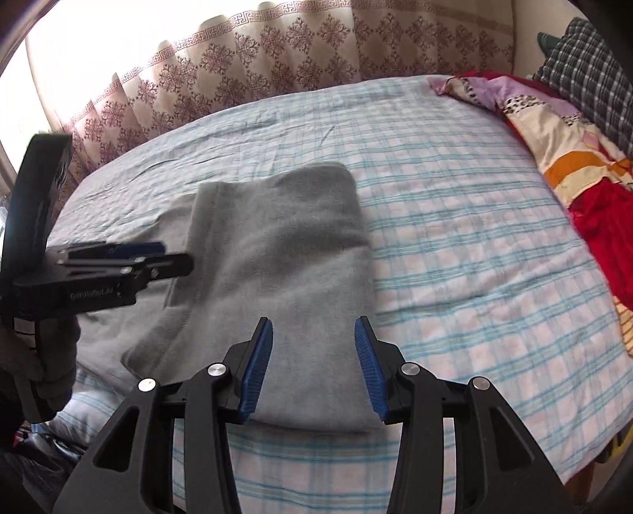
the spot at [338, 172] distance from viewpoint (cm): 22.7
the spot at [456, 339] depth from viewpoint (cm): 15.2
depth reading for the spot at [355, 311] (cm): 17.2
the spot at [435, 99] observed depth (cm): 40.5
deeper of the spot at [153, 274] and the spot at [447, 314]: spot at [447, 314]
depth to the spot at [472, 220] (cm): 21.6
